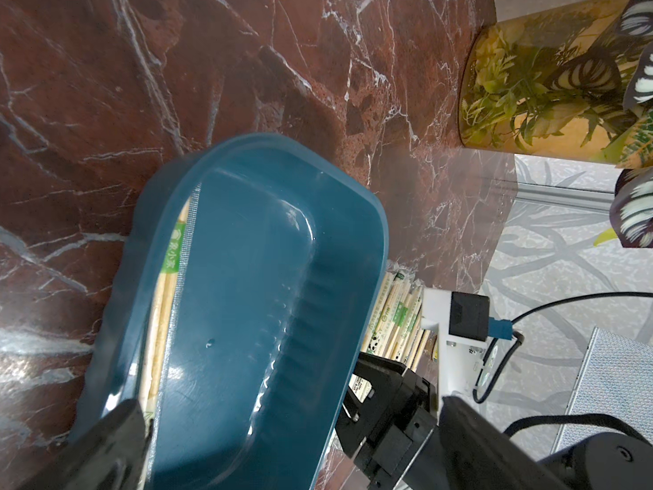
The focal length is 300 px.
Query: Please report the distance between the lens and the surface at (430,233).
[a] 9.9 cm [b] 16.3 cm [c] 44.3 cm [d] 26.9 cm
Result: c
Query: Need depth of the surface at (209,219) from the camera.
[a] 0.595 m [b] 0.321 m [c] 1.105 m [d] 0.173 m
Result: d
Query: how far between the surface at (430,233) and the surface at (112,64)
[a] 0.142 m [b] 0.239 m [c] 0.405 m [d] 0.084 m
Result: c
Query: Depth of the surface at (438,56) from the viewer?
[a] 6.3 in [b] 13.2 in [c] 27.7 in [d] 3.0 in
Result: b
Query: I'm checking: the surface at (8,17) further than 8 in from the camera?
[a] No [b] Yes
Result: a
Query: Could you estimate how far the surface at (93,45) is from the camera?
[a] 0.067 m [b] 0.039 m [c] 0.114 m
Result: c
